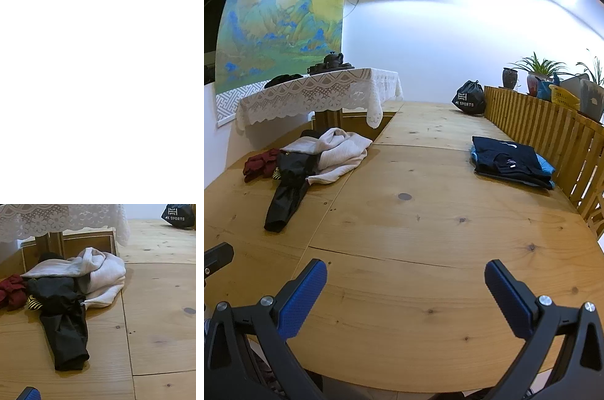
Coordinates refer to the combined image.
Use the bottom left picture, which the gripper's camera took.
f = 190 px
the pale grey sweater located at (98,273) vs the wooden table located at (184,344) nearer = wooden table
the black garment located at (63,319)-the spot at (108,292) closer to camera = black garment located at (63,319)
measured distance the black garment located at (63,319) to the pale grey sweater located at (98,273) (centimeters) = 15.1
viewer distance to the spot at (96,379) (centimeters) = 28.2
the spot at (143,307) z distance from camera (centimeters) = 43.9
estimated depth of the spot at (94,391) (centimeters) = 26.2
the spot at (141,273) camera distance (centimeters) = 61.2
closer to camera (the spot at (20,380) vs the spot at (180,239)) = spot at (20,380)
